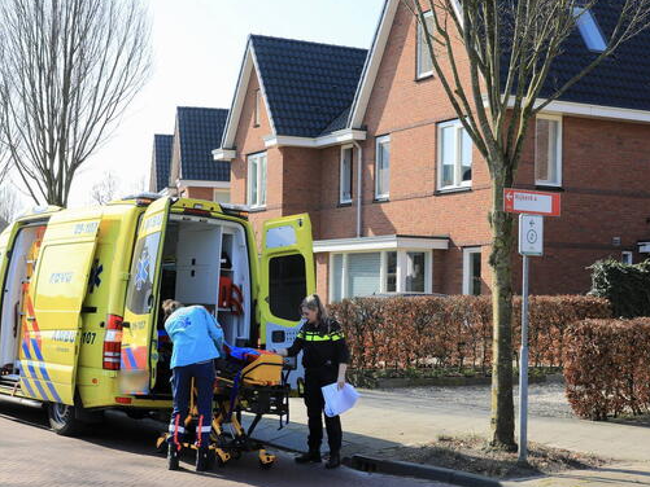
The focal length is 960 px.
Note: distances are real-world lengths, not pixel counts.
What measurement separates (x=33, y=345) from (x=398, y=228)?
50.0ft

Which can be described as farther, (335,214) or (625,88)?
(335,214)

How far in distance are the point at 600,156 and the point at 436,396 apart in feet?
34.0

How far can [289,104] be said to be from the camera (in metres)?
30.3

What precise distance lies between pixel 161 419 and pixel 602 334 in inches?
222

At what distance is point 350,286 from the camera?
26.1 metres

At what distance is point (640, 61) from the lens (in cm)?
2462

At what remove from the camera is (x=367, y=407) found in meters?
13.9

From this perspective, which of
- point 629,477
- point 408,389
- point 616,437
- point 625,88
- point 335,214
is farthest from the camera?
point 335,214

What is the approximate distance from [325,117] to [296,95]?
1257 millimetres

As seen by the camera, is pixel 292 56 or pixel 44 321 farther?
pixel 292 56

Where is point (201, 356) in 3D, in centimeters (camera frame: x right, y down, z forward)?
(-121, 111, 935)

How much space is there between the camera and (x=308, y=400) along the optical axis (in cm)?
1032

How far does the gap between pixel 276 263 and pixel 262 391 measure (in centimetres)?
212

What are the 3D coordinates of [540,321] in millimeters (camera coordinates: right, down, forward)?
(3878, 1416, 17485)

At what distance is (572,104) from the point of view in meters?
22.5

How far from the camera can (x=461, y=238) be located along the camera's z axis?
920 inches

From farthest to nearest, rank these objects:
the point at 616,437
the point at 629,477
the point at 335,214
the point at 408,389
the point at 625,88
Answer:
the point at 335,214 → the point at 625,88 → the point at 408,389 → the point at 616,437 → the point at 629,477

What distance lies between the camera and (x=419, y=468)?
9630 millimetres

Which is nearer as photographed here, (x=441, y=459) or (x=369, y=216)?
(x=441, y=459)

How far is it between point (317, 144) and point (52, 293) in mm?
18589

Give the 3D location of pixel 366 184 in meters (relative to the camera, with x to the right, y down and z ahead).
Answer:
(1.17, -1.67, 27.29)

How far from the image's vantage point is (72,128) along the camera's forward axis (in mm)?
21985
